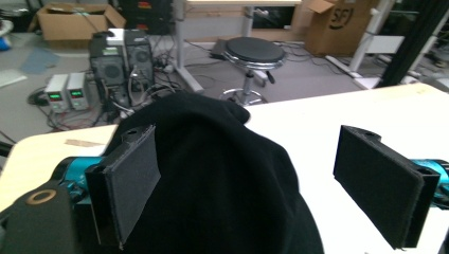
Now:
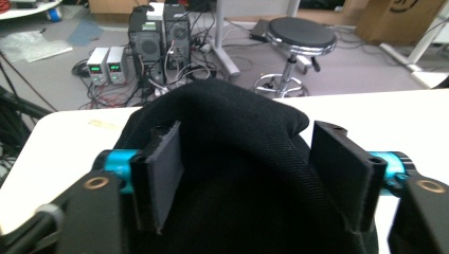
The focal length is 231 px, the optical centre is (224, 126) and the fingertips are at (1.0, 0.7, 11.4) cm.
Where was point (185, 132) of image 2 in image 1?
[160, 137]
